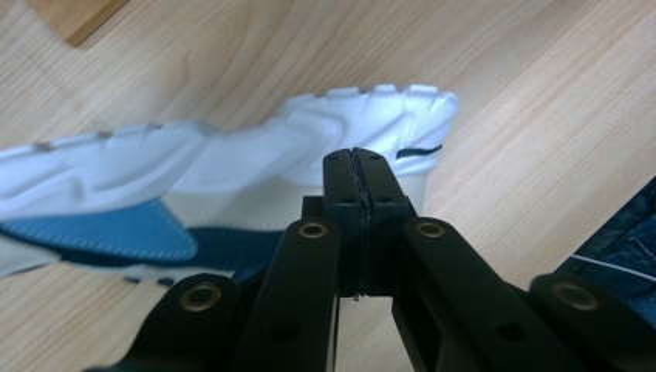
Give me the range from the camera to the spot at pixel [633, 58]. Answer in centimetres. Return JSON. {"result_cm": 21.8}
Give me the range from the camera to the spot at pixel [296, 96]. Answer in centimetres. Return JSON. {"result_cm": 20.8}
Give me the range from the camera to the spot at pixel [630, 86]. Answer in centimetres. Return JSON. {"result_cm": 21.8}
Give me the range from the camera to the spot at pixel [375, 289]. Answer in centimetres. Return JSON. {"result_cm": 9.1}
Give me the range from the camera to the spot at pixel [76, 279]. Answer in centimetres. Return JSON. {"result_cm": 20.5}
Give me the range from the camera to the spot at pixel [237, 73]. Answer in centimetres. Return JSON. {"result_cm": 20.6}
